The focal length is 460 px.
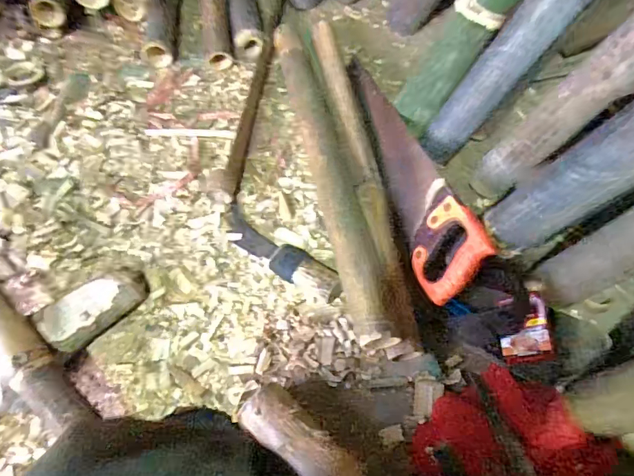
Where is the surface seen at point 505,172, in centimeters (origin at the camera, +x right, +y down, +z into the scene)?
(27.2, -9.4, 68.7)

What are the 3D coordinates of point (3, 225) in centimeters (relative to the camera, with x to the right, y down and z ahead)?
(-51.6, -2.0, 73.0)

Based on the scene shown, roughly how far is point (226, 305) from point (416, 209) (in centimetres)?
31.8

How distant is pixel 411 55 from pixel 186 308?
62.9 cm

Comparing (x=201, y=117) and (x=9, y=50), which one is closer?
(x=201, y=117)

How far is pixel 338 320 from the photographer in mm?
660

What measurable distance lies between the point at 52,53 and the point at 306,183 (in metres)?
0.607

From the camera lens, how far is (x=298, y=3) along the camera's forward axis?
979 millimetres

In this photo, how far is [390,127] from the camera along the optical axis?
76.6 centimetres

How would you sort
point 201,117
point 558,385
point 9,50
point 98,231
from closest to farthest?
point 558,385 < point 98,231 < point 201,117 < point 9,50

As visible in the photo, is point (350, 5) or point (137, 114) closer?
point (137, 114)

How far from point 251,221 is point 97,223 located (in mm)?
253

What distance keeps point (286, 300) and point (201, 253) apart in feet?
0.515

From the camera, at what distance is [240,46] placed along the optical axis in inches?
35.20

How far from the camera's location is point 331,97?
0.821m

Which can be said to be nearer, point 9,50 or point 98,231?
point 98,231

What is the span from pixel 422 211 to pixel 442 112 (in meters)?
0.172

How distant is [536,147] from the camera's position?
0.656m

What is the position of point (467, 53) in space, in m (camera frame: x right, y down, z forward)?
(0.214, -0.263, 0.685)

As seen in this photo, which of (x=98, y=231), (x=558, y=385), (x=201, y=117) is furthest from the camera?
(x=201, y=117)

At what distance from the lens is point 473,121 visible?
70.7cm

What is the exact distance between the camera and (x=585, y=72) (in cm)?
59.9

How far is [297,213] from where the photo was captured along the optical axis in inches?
29.42
